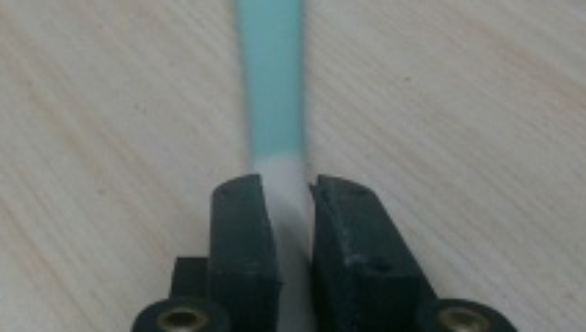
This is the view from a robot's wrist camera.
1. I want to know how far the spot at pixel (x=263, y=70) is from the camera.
13.2 cm
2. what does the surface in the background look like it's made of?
it looks like light wood, or something with a wood-grain finish.
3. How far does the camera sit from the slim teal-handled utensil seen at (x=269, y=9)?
13.9 cm
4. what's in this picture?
a slim teal and whitish item lies on a pale wood-grain surface, with its whitish part between two dark gripper fingers.
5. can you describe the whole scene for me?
two dark gripper fingers reach in from the bottom of the view, with brass-coloured rings near their bases. between them is the whitish part of a long, slim item, which turns teal further up and runs off the top edge. everything is set against a pale surface with streaky wood grain.
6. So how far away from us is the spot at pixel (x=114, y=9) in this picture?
14.6 cm
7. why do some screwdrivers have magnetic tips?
the magnet holds steel screws on the tip so they don't drop while you're lining them up.
